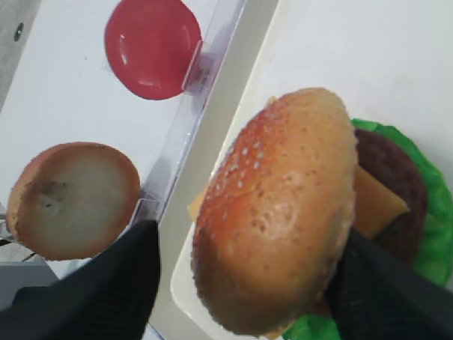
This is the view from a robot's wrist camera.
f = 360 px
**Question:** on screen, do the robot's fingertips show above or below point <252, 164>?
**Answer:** below

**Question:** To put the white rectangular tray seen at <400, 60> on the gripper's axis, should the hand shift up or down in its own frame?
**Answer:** up

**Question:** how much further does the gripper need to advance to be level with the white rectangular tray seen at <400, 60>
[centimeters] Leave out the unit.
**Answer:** 11.3

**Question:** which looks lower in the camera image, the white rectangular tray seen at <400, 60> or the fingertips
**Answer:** the fingertips

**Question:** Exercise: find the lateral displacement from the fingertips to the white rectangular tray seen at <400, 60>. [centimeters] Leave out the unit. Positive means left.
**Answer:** -9.1

